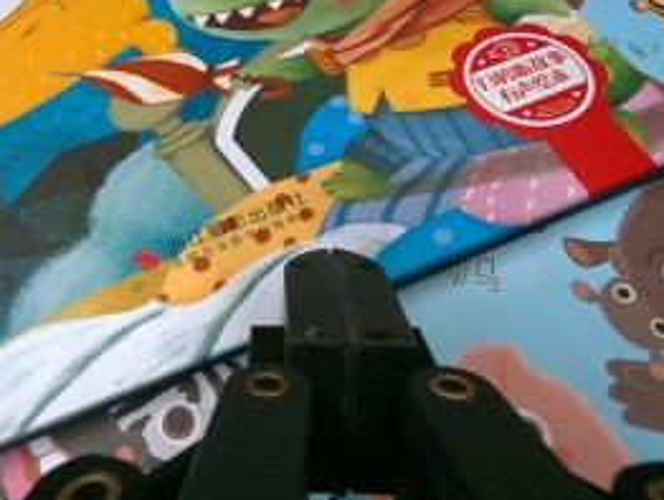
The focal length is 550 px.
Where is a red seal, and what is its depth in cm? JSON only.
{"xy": [528, 79], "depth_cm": 12.4}
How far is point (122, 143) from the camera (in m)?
0.127
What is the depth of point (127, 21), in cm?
15.9
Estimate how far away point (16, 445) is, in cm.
9.0
